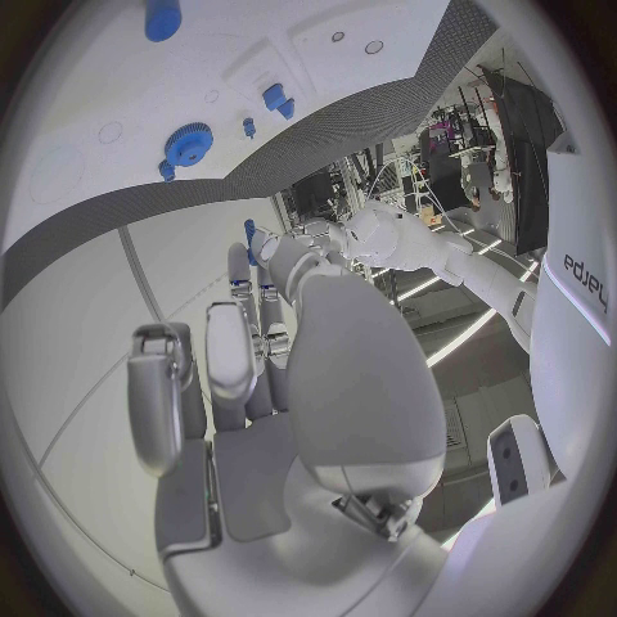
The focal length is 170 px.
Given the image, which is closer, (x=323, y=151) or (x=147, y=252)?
(x=323, y=151)

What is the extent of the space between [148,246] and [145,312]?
293 mm

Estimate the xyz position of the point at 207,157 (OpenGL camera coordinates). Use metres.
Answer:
(-0.140, 0.180, -0.200)

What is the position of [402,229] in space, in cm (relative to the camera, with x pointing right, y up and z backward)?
(21.2, 13.3, -31.5)

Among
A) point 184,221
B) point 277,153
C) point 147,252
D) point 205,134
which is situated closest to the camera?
point 205,134

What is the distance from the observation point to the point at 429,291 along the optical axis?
144.65 inches

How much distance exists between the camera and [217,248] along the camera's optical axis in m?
1.020

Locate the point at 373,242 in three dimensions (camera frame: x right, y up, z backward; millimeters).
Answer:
(138, 103, -311)

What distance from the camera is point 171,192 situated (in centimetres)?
22.4

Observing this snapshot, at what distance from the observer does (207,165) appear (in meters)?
0.220

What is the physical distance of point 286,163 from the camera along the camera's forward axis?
39.6 centimetres

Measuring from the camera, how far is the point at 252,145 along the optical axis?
23.8 cm

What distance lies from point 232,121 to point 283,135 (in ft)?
0.427

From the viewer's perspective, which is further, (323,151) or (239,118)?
(323,151)

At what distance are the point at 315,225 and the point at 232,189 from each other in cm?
25.3

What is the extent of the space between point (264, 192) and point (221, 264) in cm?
61.6

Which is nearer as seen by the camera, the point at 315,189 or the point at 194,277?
the point at 194,277

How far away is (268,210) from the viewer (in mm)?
1374

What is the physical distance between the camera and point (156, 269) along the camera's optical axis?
2.369 ft

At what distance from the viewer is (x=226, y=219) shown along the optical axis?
106.5 cm

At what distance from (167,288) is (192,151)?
33.99 inches

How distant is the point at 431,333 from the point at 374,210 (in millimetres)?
4566

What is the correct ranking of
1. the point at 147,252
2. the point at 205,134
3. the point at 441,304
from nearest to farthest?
1. the point at 205,134
2. the point at 147,252
3. the point at 441,304
